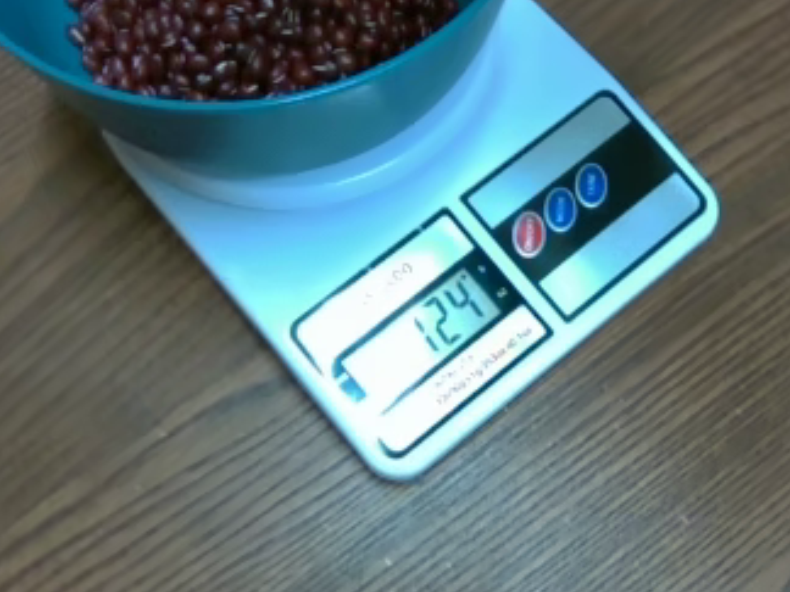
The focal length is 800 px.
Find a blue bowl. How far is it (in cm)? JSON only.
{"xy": [249, 137], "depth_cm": 20.0}
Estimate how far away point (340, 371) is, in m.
0.254
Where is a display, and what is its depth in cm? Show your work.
Pixel: (454, 310)
Endpoints: (360, 386), (484, 287)
Apparent span = √((484 − 360)² + (386 − 287)²) = 159 px
Real span ≈ 5.2 cm
Distance from the camera = focal length × real span / apparent span = 800 × 5.2 / 159 = 26.2 cm
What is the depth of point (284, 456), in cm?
26.6
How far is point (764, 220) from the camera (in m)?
0.287
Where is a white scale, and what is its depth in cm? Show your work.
Pixel: (423, 264)
Endpoints: (250, 318), (582, 46)
Apparent span = √((582 − 250)² + (318 − 46)²) = 429 px
Real span ≈ 15.1 cm
Distance from the camera = focal length × real span / apparent span = 800 × 15.1 / 429 = 28.2 cm
